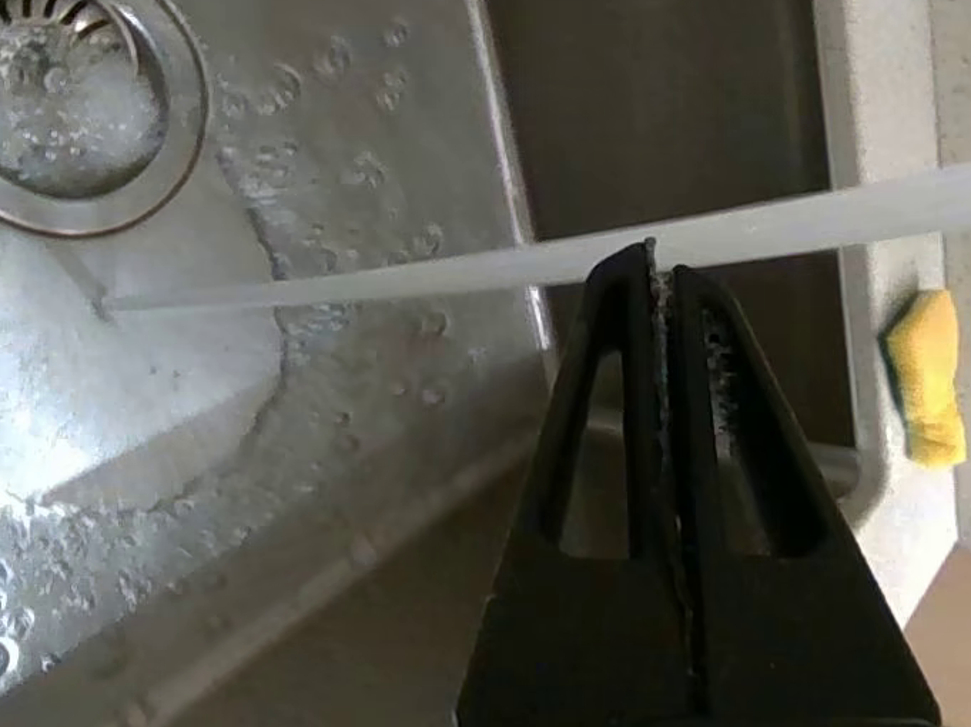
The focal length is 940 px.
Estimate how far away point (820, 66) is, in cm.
45.5
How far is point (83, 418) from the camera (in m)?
0.420
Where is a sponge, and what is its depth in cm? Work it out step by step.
Location: (923, 335)
Endpoints: (919, 294), (929, 466)
Size in pixels = sqrt((929 - 919)**2 + (466 - 294)**2) = 172 px
Actual size ~ 9.7 cm
Depth = focal length * actual size / size in pixels = 940 * 9.7 / 172 = 53.0 cm
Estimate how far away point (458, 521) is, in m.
0.559
